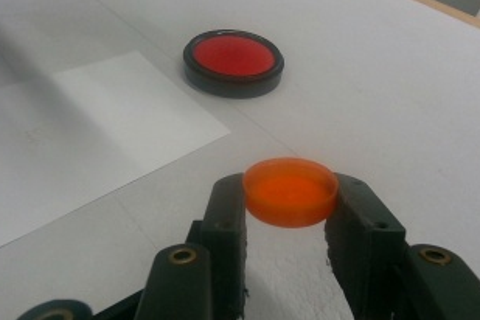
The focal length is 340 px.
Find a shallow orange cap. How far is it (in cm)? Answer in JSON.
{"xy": [291, 185], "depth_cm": 8.6}
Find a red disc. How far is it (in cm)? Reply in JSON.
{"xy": [233, 55], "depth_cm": 23.1}
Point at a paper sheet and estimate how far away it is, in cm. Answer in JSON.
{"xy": [41, 142], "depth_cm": 17.3}
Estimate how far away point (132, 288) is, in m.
0.130
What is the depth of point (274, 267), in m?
0.143
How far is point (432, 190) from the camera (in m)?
0.184
